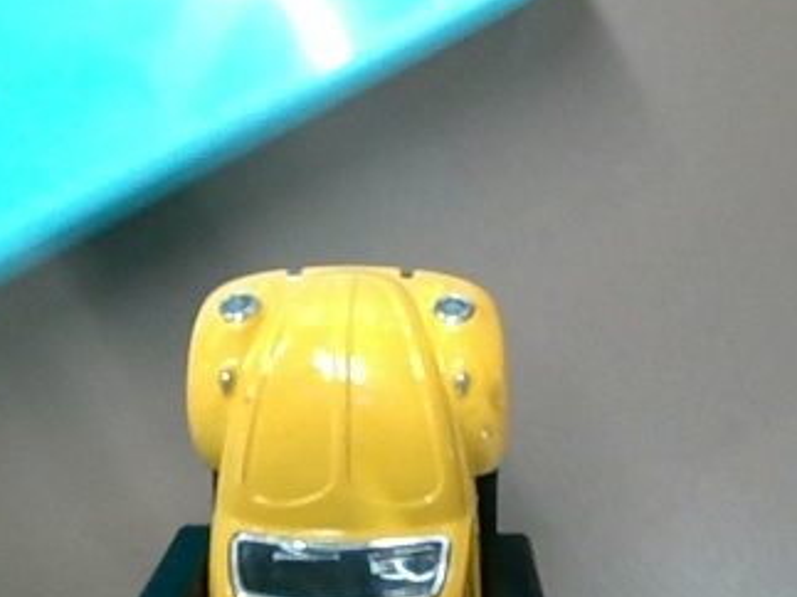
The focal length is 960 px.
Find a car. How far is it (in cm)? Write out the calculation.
Location: (346, 388)
Endpoints: (210, 552), (479, 552)
Apparent size = 479 - 210 = 269 px
Physical size ≈ 3.8 cm
Depth = focal length × physical size / apparent size = 960 × 3.8 / 269 = 13.6 cm
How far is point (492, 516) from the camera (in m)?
0.154
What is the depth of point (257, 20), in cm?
30.8
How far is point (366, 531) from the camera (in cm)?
12.9
